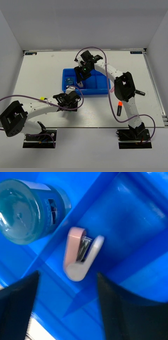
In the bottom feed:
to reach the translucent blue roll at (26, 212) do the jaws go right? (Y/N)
N
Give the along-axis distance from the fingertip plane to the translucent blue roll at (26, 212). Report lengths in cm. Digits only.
3.4
